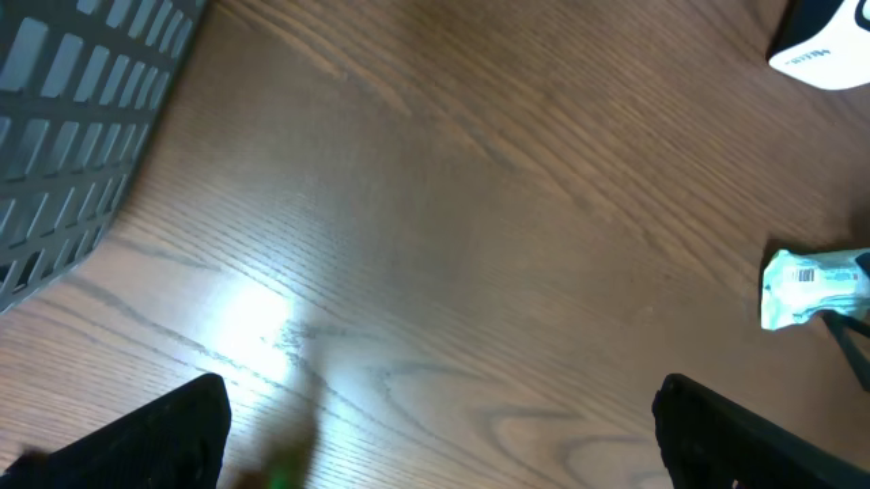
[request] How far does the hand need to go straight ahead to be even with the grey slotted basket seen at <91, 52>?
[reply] 13.8 centimeters more.
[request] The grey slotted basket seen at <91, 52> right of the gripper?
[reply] no
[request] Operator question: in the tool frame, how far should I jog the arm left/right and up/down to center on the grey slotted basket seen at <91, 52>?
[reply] You'd move 15.1 centimeters to the left and 6.4 centimeters up.
